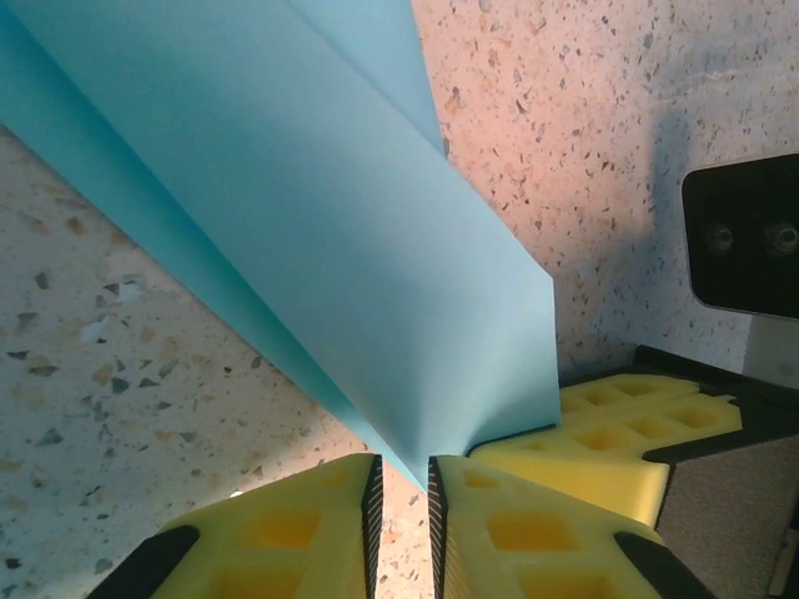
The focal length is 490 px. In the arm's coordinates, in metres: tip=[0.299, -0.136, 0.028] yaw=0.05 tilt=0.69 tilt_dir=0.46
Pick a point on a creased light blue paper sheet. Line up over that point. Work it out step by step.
Creased light blue paper sheet: at (333, 206)
Spot straight below the gripper: (358, 440)
Gap right in the picture ≈ -0.008 m
Gap up in the picture ≈ 0.051 m
Picture right, in the arm's axes = (cos(yaw), sin(yaw)) = (cos(0.05), sin(0.05)) = (0.999, 0.050)
Picture up, in the arm's axes = (-sin(yaw), cos(yaw)) = (-0.050, 0.999)
Move = gap right · picture right + gap up · picture up = -0.008 · (0.999, 0.050) + 0.051 · (-0.050, 0.999) = (-0.011, 0.051) m
New position = tip + move = (0.299, -0.136) + (-0.011, 0.051) = (0.288, -0.085) m
Length of the move = √((-0.011)² + 0.051²) = 0.052 m
Lined up before moving (within 0.02 m)? 0.052 ≥ 0.02, so no
